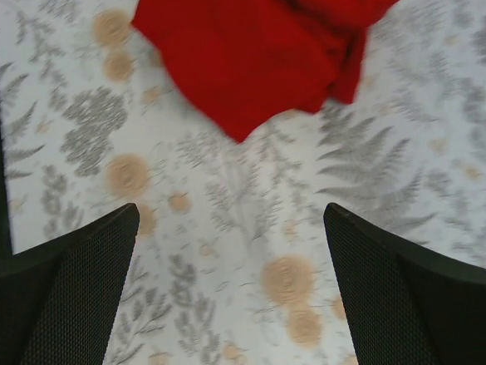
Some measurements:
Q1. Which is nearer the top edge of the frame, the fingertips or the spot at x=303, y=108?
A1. the spot at x=303, y=108

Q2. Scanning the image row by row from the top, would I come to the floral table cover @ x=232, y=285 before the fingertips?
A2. no

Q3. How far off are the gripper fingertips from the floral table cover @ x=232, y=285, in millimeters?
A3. 167

